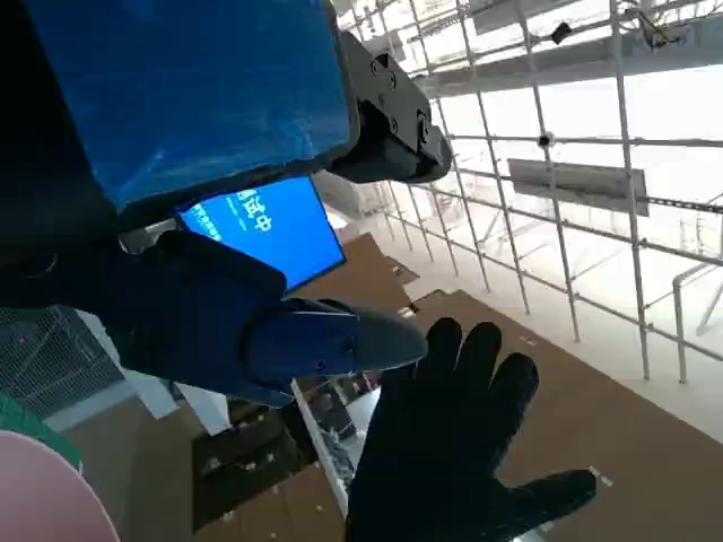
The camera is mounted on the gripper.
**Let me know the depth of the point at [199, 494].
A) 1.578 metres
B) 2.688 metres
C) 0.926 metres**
B) 2.688 metres

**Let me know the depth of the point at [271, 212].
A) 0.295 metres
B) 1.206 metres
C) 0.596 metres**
B) 1.206 metres

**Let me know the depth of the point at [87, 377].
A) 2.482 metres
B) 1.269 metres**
B) 1.269 metres

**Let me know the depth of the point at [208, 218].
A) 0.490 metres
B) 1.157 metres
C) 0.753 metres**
B) 1.157 metres

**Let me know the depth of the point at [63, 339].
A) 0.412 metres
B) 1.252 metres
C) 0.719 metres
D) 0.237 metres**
B) 1.252 metres

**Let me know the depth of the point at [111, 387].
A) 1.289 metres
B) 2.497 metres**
A) 1.289 metres

